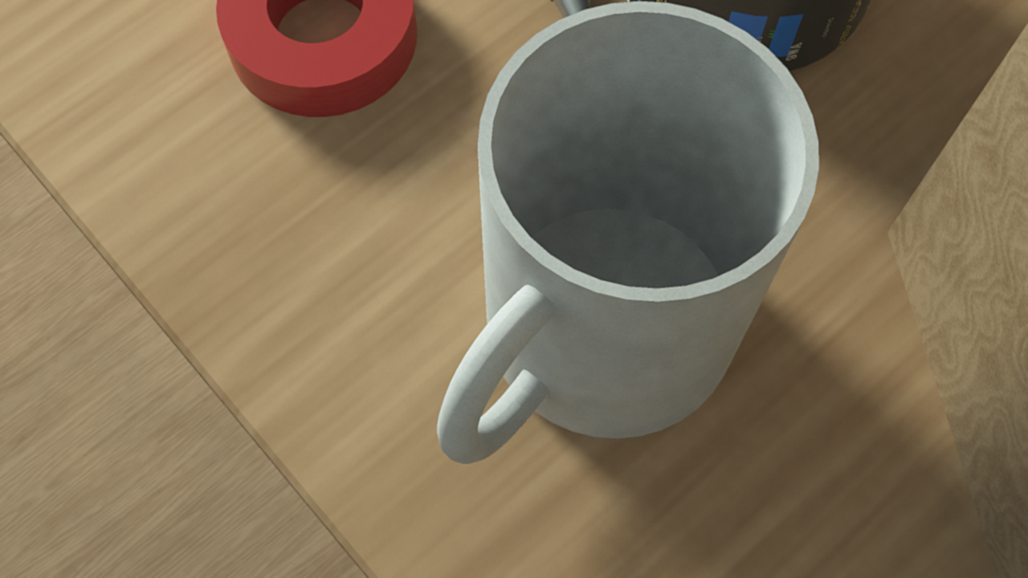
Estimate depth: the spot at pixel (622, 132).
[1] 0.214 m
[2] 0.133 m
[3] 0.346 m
3
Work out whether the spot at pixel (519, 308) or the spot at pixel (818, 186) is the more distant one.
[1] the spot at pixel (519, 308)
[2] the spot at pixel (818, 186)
2
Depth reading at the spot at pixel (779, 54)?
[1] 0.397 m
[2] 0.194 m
1
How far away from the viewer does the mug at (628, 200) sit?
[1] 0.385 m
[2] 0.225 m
1
